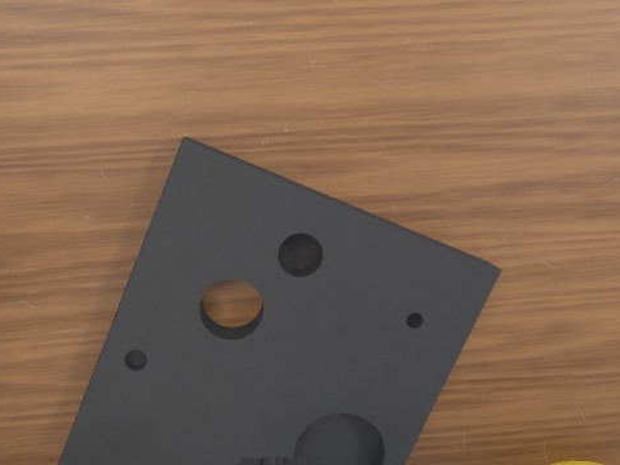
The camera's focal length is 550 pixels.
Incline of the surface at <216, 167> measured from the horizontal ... 0°
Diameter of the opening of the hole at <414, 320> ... 0.005 meters
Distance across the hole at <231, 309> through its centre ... 0.019 meters
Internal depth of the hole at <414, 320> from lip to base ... 0.005 meters
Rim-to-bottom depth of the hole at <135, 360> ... 0.004 meters
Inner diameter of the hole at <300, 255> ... 0.013 meters
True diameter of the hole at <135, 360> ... 0.007 meters
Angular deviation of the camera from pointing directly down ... 13°
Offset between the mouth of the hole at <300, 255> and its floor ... 0.009 meters
